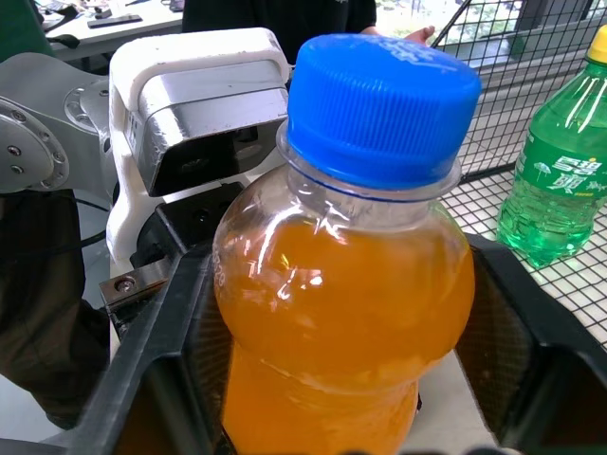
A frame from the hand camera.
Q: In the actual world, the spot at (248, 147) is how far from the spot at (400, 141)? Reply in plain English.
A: Estimated: 0.055 m.
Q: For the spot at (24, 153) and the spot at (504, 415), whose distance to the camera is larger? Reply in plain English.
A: the spot at (24, 153)
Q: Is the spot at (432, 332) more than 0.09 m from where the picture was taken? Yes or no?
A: No
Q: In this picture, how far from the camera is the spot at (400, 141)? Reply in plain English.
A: Looks like 0.053 m.
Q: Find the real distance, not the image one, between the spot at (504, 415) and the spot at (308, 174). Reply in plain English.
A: Estimated: 0.056 m.
